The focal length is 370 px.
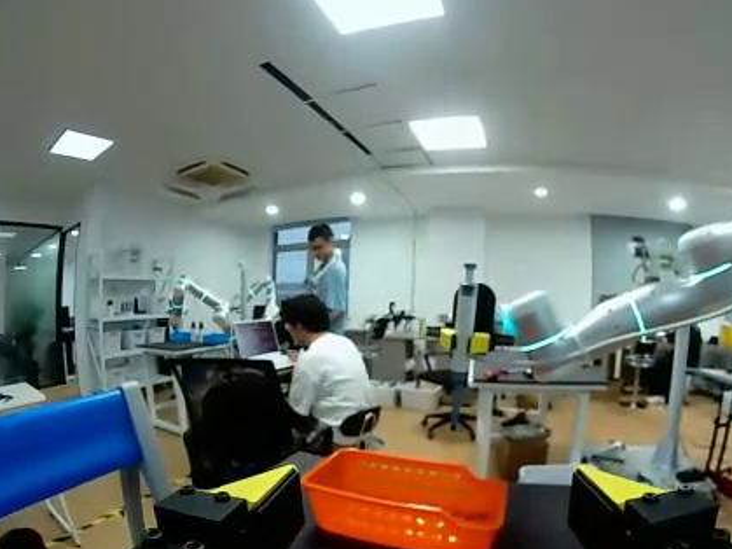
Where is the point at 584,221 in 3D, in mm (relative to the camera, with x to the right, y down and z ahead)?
(3100, -886, 4695)

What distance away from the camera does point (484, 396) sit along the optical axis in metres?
1.651

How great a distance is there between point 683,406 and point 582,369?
2919mm

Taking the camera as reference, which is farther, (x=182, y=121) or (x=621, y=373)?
(x=621, y=373)

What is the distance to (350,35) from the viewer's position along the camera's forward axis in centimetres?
187.2

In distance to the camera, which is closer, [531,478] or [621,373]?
[531,478]

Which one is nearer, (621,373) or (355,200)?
(621,373)

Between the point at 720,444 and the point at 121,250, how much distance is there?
21.734 feet

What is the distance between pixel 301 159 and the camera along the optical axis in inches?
151.07

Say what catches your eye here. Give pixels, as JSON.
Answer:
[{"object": "orange bin", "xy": [406, 502]}]

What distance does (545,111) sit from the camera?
248.3 centimetres

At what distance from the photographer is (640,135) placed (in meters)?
2.419

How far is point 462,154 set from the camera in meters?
3.595

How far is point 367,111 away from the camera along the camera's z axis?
2.822 meters

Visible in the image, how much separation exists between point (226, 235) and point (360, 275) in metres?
2.340

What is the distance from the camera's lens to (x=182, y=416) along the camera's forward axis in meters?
2.690

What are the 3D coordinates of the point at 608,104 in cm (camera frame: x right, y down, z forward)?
(170.0, -137.7, 213.4)

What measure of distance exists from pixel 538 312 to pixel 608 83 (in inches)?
89.37
